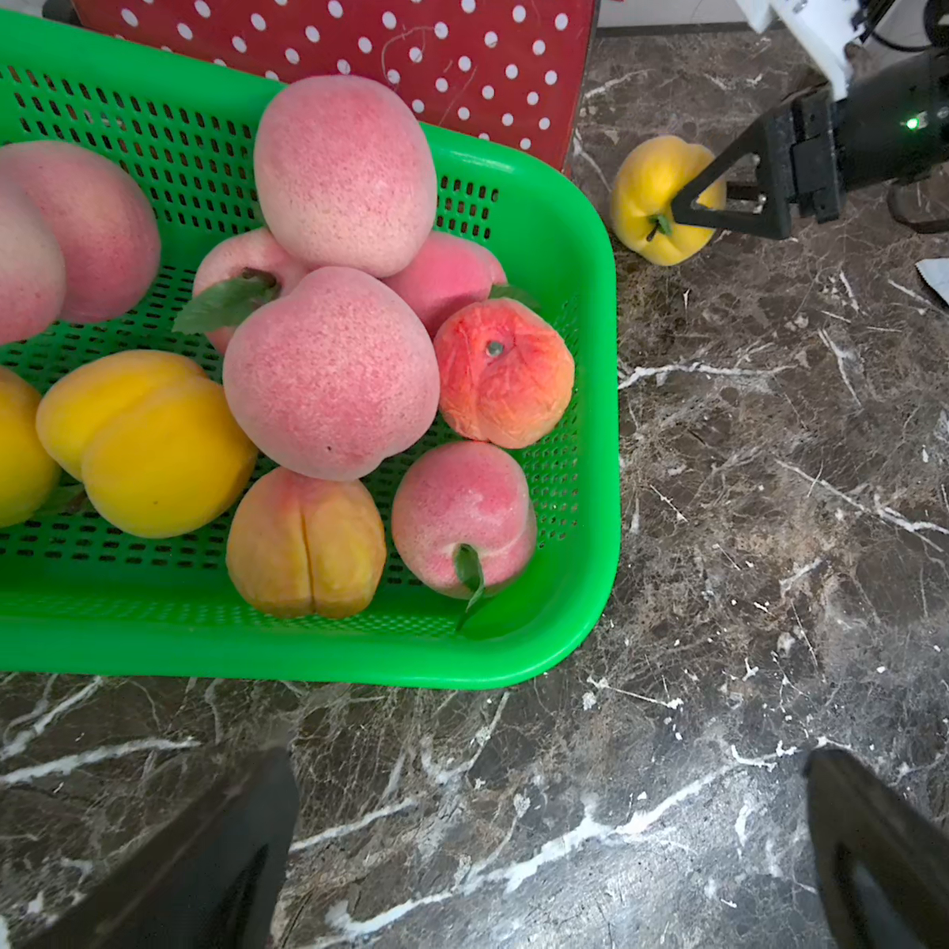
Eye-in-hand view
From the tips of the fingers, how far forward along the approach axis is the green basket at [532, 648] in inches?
4.1 inches

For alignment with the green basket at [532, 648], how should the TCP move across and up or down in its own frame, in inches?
Left by 0.2 inches; down by 2.8 inches

